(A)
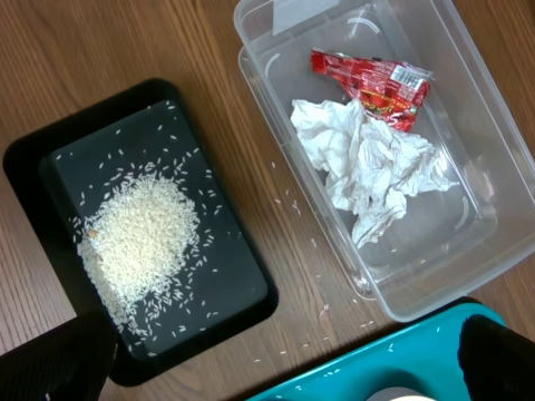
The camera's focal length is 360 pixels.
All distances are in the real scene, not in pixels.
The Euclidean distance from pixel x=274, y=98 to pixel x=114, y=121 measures 18.3 centimeters.
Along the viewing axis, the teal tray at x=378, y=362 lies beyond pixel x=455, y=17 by 8.2 centimeters.
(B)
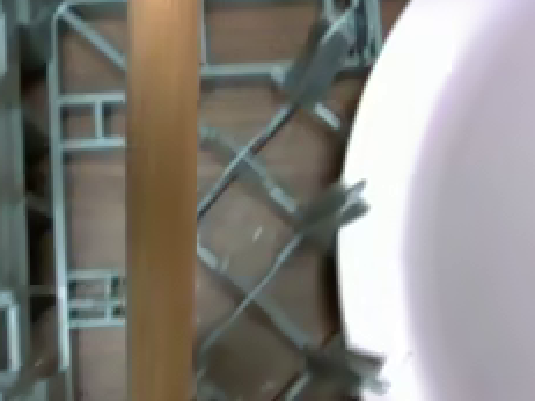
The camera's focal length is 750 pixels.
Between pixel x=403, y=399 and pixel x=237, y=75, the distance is 14.1 centimeters.
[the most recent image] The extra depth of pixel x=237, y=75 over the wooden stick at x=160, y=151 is 22.9 centimeters.
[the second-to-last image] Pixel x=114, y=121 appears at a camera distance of 40.4 centimeters.
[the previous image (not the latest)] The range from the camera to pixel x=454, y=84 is 37.1 centimeters.
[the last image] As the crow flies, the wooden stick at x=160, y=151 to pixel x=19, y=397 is 16.4 centimeters.
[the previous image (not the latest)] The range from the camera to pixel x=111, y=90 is 40.7 centimeters.
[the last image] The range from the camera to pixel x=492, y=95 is 28.7 centimeters.
